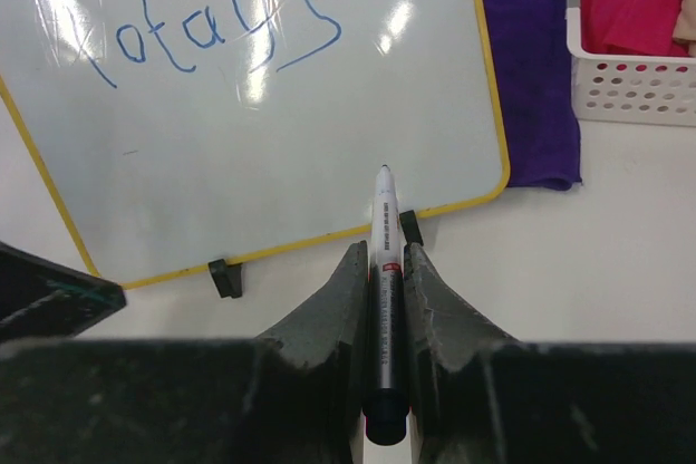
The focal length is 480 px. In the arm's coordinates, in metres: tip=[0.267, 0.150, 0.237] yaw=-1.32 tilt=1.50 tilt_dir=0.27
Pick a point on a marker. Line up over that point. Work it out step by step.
Marker: at (385, 219)
Going straight down, the gripper lands at: (387, 252)
Gap right in the picture ≈ -0.002 m
Gap up in the picture ≈ 0.016 m
Picture right, in the arm's axes = (cos(yaw), sin(yaw)) = (cos(-1.32), sin(-1.32)) = (0.248, -0.969)
Picture up, in the arm's axes = (-sin(yaw), cos(yaw)) = (0.969, 0.248)
Move = gap right · picture right + gap up · picture up = -0.002 · (0.248, -0.969) + 0.016 · (0.969, 0.248) = (0.015, 0.006) m
Goal = tip + move = (0.267, 0.150) + (0.015, 0.006) = (0.282, 0.156) m
Length of the move = √(0.015² + 0.006²) = 0.016 m
Lined up already (within 0.02 m)? 0.016 < 0.02, so yes
